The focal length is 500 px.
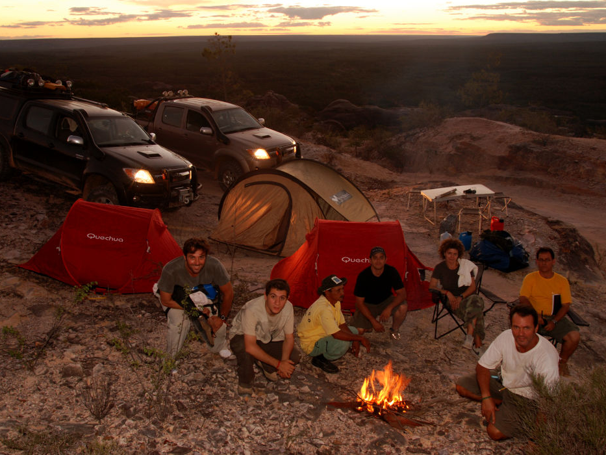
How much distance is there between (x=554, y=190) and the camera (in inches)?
565

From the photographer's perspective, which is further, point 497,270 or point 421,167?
point 421,167

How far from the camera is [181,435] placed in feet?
12.8

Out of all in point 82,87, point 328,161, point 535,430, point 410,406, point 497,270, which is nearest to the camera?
point 535,430

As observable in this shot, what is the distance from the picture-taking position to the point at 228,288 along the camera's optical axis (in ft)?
17.0

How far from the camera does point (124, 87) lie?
43.5 metres

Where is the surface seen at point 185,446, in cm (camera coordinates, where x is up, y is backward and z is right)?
(-167, -376, -90)

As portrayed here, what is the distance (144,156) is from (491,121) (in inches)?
531

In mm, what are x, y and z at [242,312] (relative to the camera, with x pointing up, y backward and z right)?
(-798, -4655, -569)

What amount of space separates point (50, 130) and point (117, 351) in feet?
18.6

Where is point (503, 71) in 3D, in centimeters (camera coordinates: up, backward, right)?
(1834, -5858, 2348)

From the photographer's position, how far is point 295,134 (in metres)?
21.3

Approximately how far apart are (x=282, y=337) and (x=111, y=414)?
1.62 meters

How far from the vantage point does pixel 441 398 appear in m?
4.68

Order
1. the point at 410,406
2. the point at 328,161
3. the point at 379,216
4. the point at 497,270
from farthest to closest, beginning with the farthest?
the point at 328,161
the point at 379,216
the point at 497,270
the point at 410,406

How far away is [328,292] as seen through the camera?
16.1 ft

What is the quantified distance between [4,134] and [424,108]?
17.2 metres

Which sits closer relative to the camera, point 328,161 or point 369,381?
point 369,381

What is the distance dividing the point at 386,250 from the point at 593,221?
27.0ft

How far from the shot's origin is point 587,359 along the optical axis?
594cm

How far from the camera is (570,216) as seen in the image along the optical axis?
41.0 feet

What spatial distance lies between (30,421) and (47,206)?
21.0 feet
